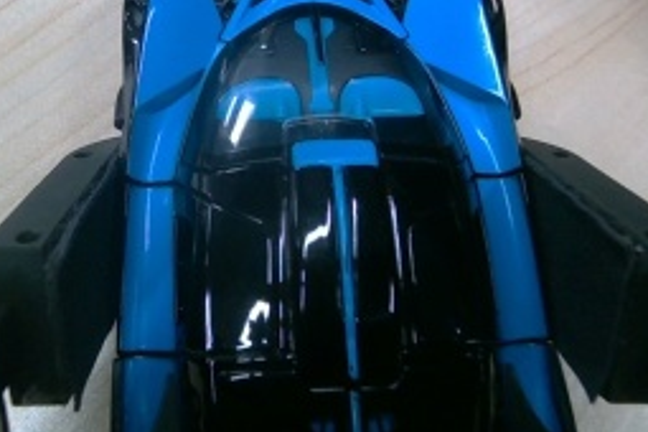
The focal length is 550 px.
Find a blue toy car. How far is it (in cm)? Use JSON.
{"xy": [334, 321], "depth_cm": 7.0}
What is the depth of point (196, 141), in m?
0.080
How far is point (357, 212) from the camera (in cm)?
7.3
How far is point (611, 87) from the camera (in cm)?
11.8
